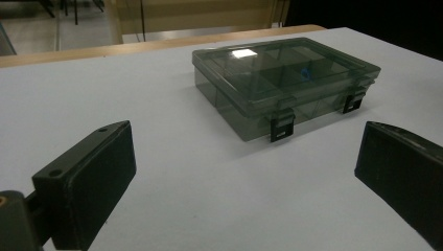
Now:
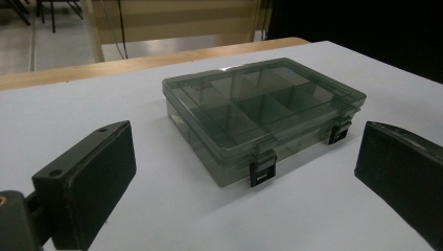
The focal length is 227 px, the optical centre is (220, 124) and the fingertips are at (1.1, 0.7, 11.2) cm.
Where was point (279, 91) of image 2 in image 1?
[298, 64]
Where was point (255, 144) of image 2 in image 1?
[277, 101]
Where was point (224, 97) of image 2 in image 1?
[248, 67]
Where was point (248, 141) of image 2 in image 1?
[270, 97]
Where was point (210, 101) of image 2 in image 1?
[236, 69]
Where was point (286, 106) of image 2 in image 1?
[304, 75]
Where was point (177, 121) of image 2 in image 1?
[203, 90]
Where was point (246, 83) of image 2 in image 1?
[267, 57]
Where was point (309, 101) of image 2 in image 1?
[326, 72]
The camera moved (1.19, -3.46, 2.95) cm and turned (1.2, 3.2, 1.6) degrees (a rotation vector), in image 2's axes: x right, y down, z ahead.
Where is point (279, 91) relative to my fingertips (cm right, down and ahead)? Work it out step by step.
Same point in image 1: (298, 64)
Lens distortion: small
With the camera's turn undone = (298, 64) rotated by (-1.2, -3.2, -1.6) degrees = (282, 68)
Disparity in y = 68 - 91 = -23 px
Pixels from centre = 68 - 124 = -56 px
Depth = (focal length * move down - pixels from centre * move ahead) / disparity = (227 * (-3.46) - (-56) * 2.95) / (-23) = (-785.42 - (-165.2)) / (-23) = -620.22 / (-23) = 27.0 cm
Right of the camera = (x - centre x) * depth / focal length = (279 - 220) * 27.0 / 227 = 7.0 cm
Down from the camera = (y - centre y) * depth / focal length = (91 - 124) * 27.0 / 227 = -3.9 cm
From the fingertips = (right, down, depth) - fingertips = (7.0, -3.9, 27.0) - (1.1, 0.7, 11.2) = (5.9, -4.6, 15.8) cm
Would closing now pinch that exact spot? no
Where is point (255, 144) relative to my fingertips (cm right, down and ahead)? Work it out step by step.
Same point in image 1: (277, 101)
Lens distortion: small
With the camera's turn undone = (277, 101) rotated by (-1.2, -3.2, -1.6) degrees = (263, 105)
Disparity in y = 105 - 144 = -39 px
Pixels from centre = 105 - 124 = -19 px
Depth = (focal length * move down - pixels from centre * move ahead) / disparity = (227 * (-3.46) - (-19) * 2.95) / (-39) = (-785.42 - (-56.05)) / (-39) = -729.37 / (-39) = 18.7 cm
Right of the camera = (x - centre x) * depth / focal length = (255 - 220) * 18.7 / 227 = 2.9 cm
Down from the camera = (y - centre y) * depth / focal length = (144 - 124) * 18.7 / 227 = 1.6 cm
From the fingertips = (right, down, depth) - fingertips = (2.9, 1.6, 18.7) - (1.1, 0.7, 11.2) = (1.8, 0.9, 7.5) cm
Would closing now pinch that exact spot? no
